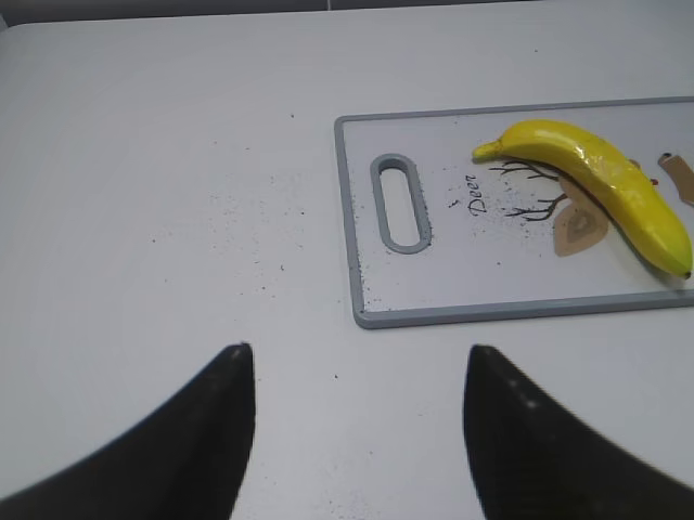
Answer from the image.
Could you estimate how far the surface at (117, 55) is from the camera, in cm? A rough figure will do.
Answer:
58
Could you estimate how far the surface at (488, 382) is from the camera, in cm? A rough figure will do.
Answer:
10
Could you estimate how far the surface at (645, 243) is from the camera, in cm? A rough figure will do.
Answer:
39
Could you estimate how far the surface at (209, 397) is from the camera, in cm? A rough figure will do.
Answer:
9
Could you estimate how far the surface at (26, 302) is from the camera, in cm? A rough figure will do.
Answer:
39
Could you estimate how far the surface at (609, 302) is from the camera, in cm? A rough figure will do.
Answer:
38
